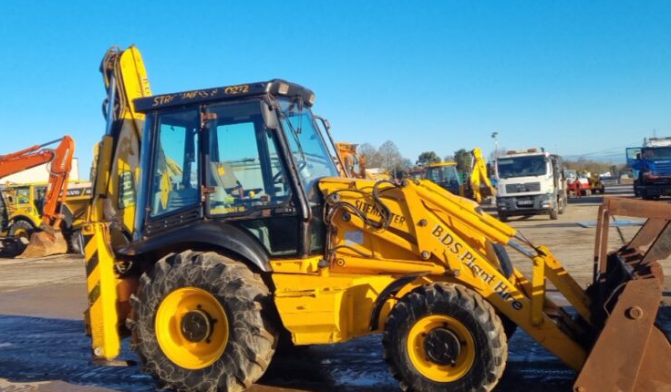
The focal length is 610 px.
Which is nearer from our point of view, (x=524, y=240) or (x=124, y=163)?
(x=524, y=240)

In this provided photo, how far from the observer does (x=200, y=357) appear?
16.6 ft

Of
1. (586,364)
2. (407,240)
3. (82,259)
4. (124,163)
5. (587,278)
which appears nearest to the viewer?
(586,364)

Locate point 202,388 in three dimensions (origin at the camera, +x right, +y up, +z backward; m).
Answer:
(-1.08, -1.56, -4.92)

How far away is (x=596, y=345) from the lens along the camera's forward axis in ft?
13.3

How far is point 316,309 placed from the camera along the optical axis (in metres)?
4.78

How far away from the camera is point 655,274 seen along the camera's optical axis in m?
4.42

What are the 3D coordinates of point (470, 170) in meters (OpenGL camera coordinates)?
(5.99, 1.15, -27.13)

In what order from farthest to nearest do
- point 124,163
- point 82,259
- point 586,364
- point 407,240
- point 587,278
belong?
point 82,259 > point 587,278 > point 124,163 > point 407,240 > point 586,364

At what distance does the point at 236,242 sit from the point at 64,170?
605 inches

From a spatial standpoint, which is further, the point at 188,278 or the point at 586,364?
the point at 188,278

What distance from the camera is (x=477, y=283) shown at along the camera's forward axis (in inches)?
181

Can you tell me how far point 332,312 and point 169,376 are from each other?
1492 mm

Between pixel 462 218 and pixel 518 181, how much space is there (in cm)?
1751

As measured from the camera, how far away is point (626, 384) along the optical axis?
3992mm

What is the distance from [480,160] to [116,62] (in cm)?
2250

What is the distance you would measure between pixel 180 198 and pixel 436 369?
2.59 m

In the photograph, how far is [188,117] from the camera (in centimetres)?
535

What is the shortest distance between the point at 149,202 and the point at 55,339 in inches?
127

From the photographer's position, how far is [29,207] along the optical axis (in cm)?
1957

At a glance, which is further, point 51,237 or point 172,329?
point 51,237

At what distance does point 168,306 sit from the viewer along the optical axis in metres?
5.08

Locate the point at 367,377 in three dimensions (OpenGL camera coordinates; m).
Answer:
(0.29, -1.62, -5.44)
